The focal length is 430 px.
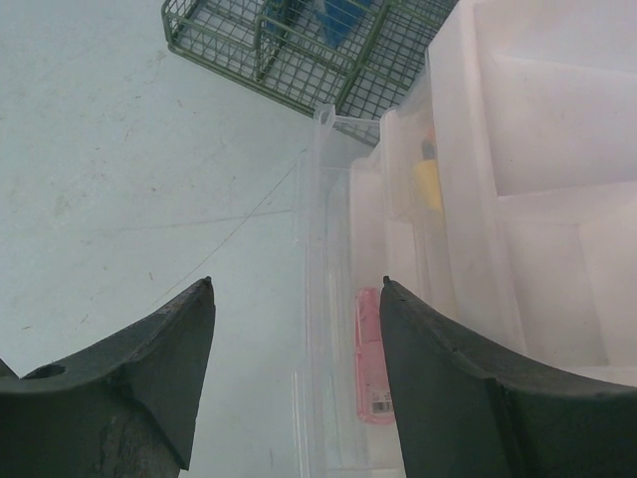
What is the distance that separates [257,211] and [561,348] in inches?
10.72

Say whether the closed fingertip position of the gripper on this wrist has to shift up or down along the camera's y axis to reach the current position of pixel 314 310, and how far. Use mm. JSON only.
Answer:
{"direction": "down", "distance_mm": 43}

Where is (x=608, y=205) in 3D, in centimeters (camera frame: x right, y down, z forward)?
(10.6, -1.2, 16.0)

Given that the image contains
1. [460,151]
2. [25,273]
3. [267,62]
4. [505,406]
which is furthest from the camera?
[267,62]

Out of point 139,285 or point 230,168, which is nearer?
point 139,285

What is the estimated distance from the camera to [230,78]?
412 mm

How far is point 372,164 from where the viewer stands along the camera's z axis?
0.33 m

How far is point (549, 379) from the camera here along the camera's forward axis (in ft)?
0.23

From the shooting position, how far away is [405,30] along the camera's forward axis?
481 mm

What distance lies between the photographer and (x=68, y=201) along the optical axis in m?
0.34

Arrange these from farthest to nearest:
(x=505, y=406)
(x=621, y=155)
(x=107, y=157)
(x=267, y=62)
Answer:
(x=267, y=62) > (x=107, y=157) > (x=621, y=155) > (x=505, y=406)

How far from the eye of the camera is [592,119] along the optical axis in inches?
8.46

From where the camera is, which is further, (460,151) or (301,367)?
(301,367)

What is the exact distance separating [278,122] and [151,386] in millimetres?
356

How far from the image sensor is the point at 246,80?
1.358 ft

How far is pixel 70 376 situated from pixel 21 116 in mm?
379

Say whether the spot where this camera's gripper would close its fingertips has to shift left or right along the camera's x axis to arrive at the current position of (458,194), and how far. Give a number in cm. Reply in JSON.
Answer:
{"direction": "right", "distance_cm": 6.5}

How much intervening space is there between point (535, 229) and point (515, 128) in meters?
0.06

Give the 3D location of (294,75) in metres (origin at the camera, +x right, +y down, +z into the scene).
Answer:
(-0.025, -0.164, 0.429)

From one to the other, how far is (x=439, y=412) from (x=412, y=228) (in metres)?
0.16

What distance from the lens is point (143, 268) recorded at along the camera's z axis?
0.34 m

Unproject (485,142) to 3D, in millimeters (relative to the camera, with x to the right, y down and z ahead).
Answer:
(65, -38, 170)

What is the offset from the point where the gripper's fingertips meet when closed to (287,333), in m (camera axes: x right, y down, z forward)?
(-0.018, 0.060, 0.202)

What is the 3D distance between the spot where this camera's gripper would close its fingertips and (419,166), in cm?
12.7

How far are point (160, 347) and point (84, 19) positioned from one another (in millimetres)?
428

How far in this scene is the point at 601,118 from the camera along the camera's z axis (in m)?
0.22
